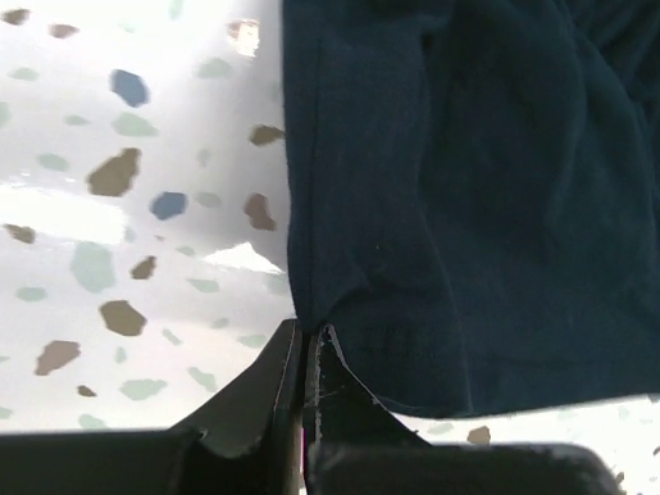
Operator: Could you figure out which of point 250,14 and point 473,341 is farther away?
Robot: point 473,341
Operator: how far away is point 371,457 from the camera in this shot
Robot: about 3.2 centimetres
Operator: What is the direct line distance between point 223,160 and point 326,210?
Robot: about 5.1 centimetres
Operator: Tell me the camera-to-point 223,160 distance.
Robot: about 22.4 centimetres
